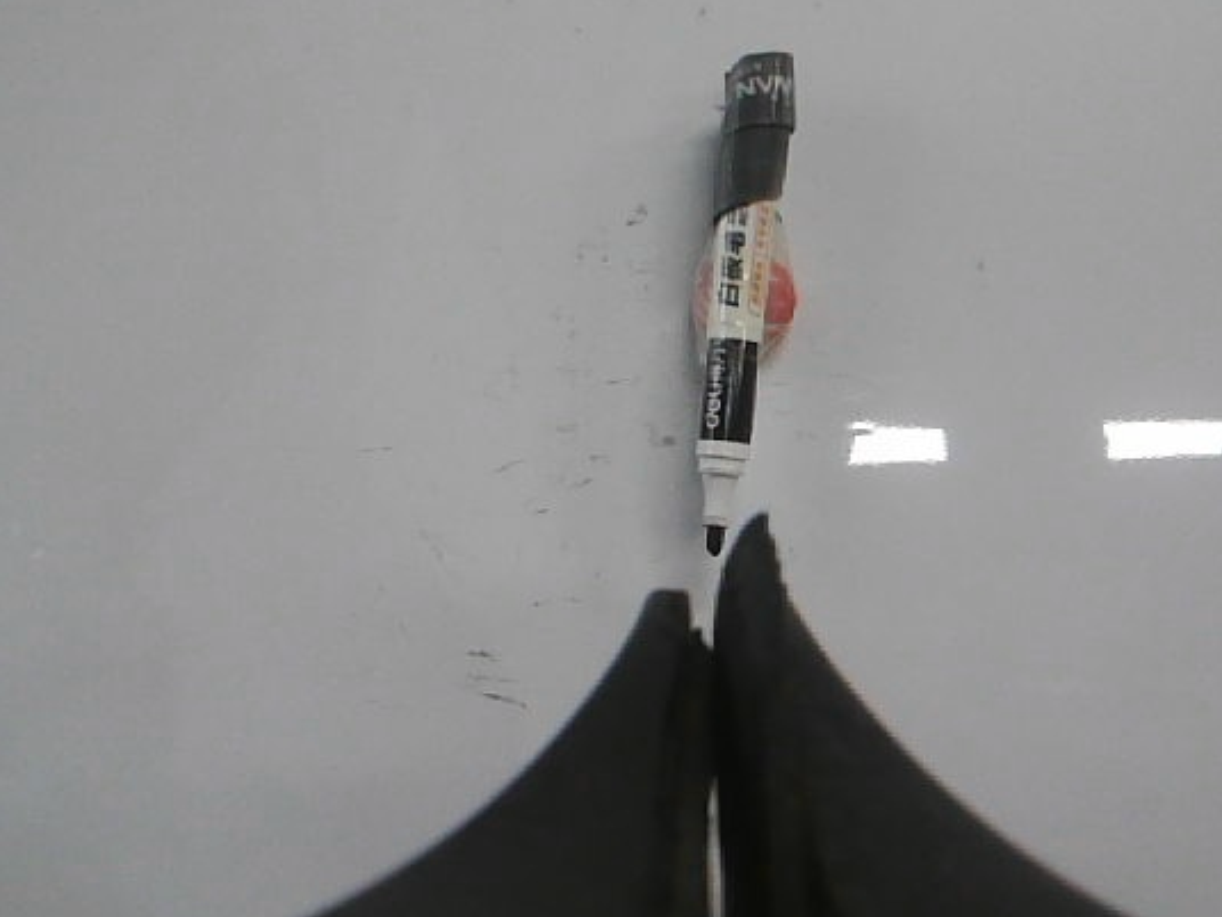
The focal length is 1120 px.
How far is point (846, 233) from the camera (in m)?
0.33
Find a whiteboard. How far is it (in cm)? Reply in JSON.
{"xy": [336, 258], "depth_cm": 33.8}
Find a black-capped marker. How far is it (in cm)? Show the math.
Pixel: (742, 304)
Opposite edges: (716, 553), (764, 56)
Size in pixels = sqrt((764 - 716)^2 + (553 - 56)^2) = 499 px
Real size ≈ 13.8 cm
Distance = focal length * real size / size in pixels = 1120 * 13.8 / 499 = 31.0 cm
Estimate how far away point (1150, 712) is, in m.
0.30
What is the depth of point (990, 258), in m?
0.33
